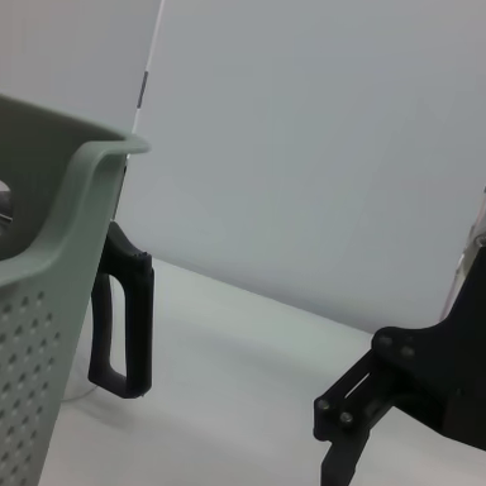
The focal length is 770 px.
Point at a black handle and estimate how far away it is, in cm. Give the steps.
Pixel: (125, 262)
Edges: (119, 395), (124, 234)
Span in the image = √((124 - 119)² + (395 - 234)²) = 161 px
Real span ≈ 10.2 cm
Distance from the camera = focal length · real span / span in the image = 770 · 10.2 / 161 = 48.8 cm
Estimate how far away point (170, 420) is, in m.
0.51
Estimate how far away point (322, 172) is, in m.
0.83
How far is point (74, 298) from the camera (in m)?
0.29
